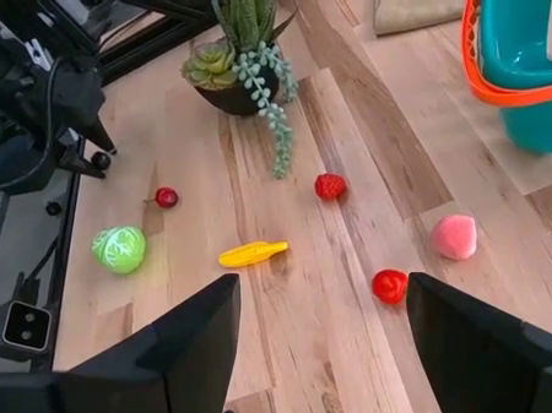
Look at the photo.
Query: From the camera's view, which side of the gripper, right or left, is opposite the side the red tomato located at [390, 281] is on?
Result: left
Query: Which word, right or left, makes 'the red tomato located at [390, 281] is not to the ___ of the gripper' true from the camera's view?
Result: left
